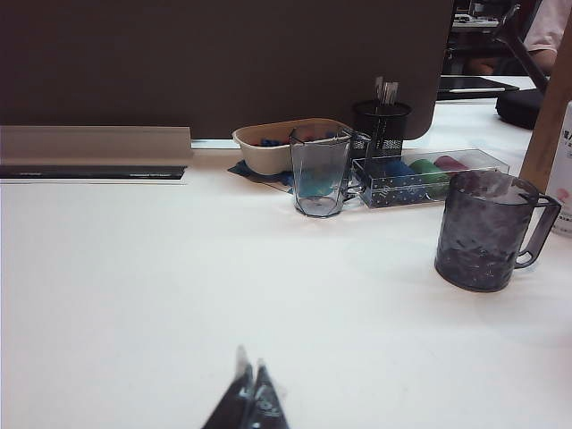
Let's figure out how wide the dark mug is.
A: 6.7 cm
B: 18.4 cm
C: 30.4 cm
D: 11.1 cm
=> D
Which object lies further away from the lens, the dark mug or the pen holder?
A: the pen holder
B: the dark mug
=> A
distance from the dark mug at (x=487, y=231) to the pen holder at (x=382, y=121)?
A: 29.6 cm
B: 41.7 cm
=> A
